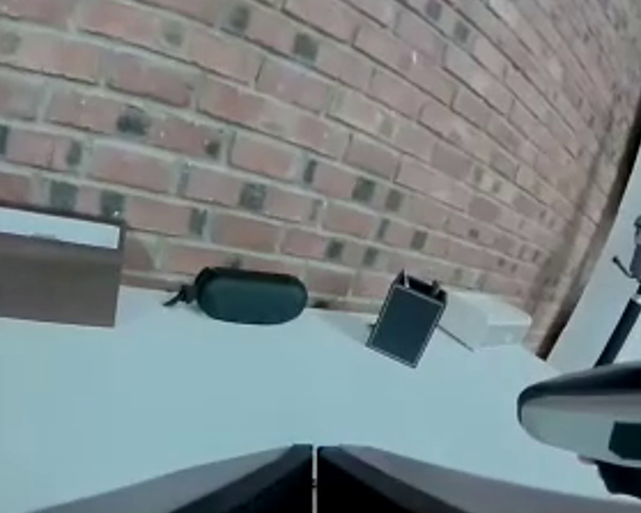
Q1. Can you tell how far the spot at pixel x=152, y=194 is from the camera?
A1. 0.444 m.

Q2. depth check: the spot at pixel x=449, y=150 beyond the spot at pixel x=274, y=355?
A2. Yes.

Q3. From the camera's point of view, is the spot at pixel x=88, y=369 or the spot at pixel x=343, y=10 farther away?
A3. The spot at pixel x=343, y=10.

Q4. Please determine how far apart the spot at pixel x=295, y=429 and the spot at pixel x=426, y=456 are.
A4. 0.148 m.

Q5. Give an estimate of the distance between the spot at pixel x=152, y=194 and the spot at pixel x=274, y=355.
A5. 0.272 m.

